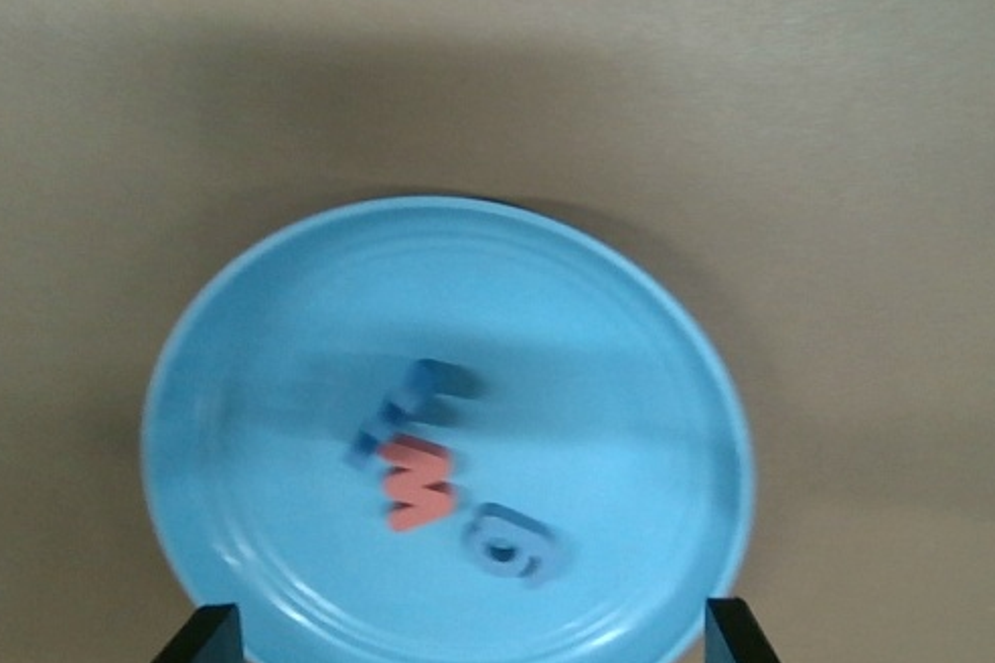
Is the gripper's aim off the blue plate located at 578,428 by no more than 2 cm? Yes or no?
no
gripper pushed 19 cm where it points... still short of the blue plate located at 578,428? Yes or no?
no
